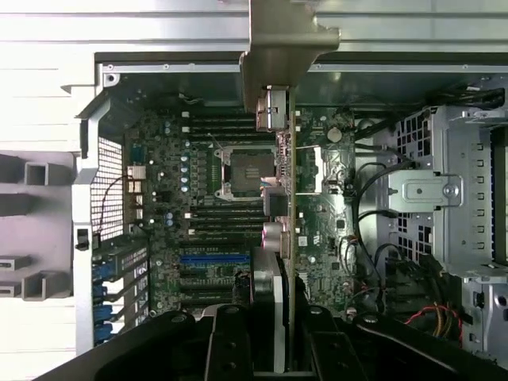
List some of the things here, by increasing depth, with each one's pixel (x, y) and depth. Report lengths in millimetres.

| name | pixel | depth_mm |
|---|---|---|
| green motherboard | [199, 198] | 428 |
| black cable | [389, 213] | 440 |

